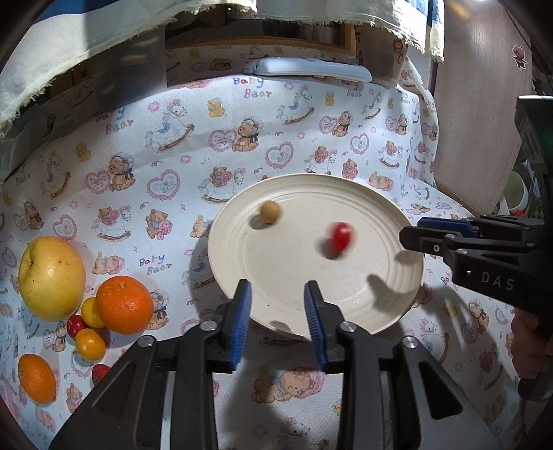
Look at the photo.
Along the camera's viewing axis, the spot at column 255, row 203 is 22.7 cm out.
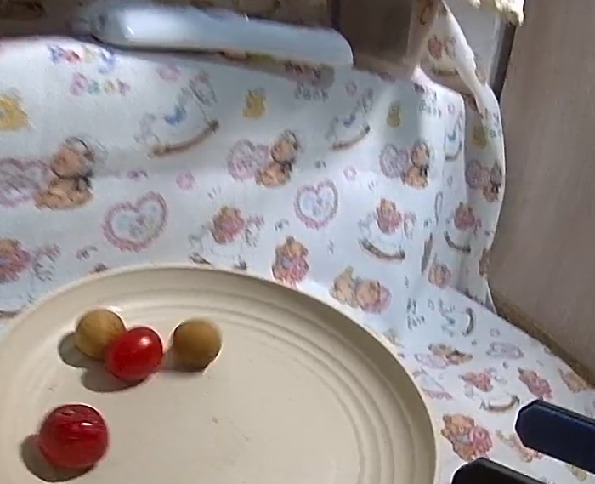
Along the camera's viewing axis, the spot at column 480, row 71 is 41.9 cm out.
